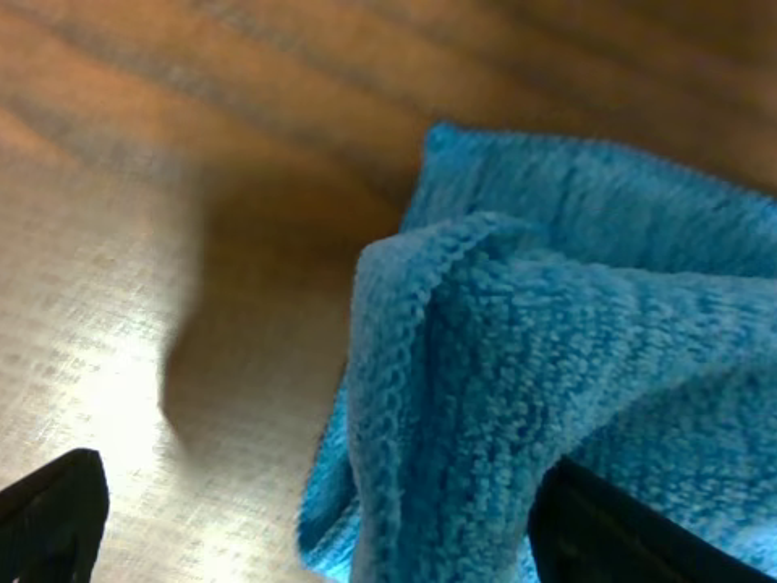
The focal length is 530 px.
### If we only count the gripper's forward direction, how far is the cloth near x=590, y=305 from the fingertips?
0.9 centimeters

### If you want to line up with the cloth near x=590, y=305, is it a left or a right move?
right

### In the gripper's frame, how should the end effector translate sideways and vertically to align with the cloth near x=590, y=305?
right: 4.9 centimeters / up: 3.1 centimeters

